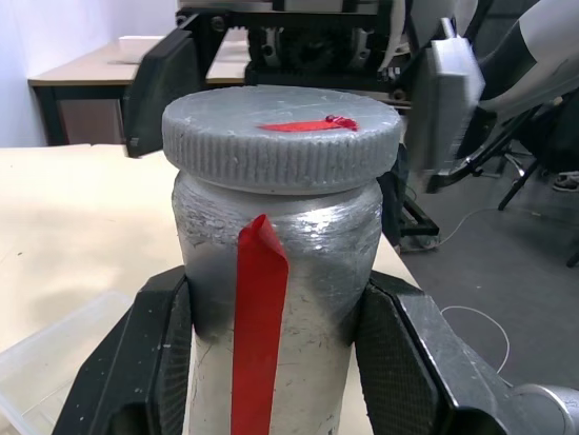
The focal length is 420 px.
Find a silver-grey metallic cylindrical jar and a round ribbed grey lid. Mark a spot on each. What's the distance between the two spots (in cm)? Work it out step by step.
Silver-grey metallic cylindrical jar: at (274, 347), depth ~ 8.2 cm
Round ribbed grey lid: at (282, 134), depth ~ 6.7 cm
Offset in the image plane ~ 3.8 cm
Depth offset = 8.2 - 6.7 = 1.5 cm
Total distance = sqrt(offset in the image plane**2 + depth offset**2) = sqrt(3.8**2 + 1.5**2) = 4.1 cm
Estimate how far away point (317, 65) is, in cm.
16.2
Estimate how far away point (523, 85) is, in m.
0.273
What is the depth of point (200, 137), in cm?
7.0
